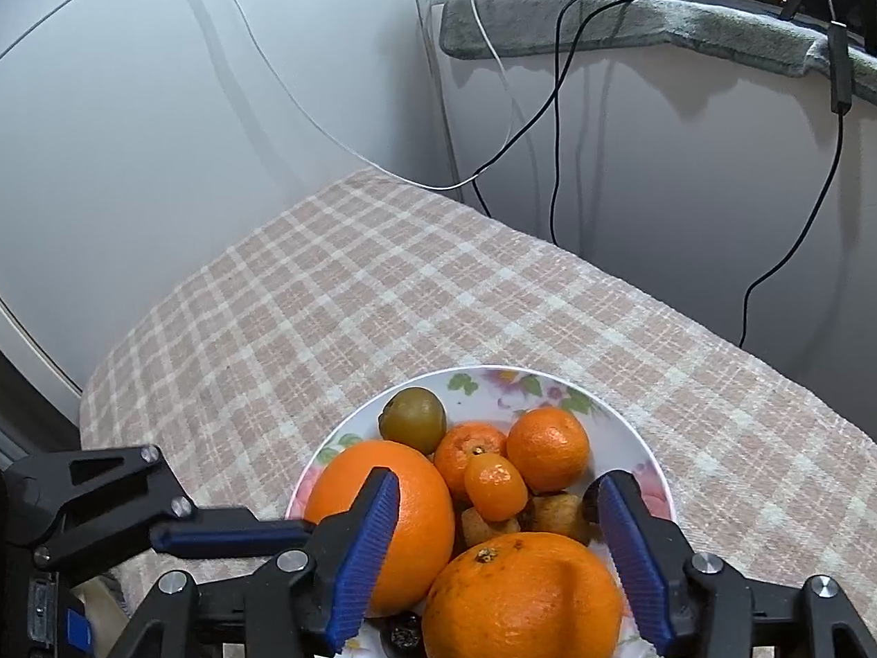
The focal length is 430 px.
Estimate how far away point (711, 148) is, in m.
0.303
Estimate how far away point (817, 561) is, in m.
0.159
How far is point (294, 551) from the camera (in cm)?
7.6
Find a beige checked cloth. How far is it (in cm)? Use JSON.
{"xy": [379, 284], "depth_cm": 33.0}
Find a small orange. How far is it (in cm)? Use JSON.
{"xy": [548, 440], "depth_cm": 17.6}
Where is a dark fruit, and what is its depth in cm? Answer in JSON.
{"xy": [413, 418], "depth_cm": 19.1}
